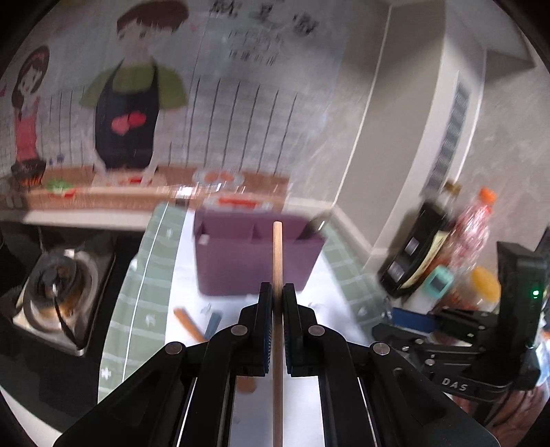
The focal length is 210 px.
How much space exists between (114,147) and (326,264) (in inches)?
21.15

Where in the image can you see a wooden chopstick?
(277, 254)

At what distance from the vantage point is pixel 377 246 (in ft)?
1.394

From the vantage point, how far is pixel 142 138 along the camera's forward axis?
352mm

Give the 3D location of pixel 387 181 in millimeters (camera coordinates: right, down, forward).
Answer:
(230, -105, 384)

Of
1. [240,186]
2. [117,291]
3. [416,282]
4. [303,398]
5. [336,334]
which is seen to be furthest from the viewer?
[240,186]

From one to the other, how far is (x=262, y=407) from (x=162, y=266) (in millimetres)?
266

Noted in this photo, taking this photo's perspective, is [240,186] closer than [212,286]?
No

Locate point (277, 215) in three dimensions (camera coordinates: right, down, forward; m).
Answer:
(0.003, -0.029, 0.345)

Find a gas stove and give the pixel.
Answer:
[55, 296]

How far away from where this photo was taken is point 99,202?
383mm

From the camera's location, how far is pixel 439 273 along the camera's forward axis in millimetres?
297

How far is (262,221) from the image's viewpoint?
33.6 cm

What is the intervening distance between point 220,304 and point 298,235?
17.0 centimetres

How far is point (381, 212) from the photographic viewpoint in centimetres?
40.5

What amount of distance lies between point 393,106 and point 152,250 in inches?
22.11

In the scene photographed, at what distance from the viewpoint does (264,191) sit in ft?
1.644

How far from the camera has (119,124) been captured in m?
0.313

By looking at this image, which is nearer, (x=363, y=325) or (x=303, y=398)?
(x=303, y=398)

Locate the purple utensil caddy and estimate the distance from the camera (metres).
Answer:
[254, 265], 0.287 metres
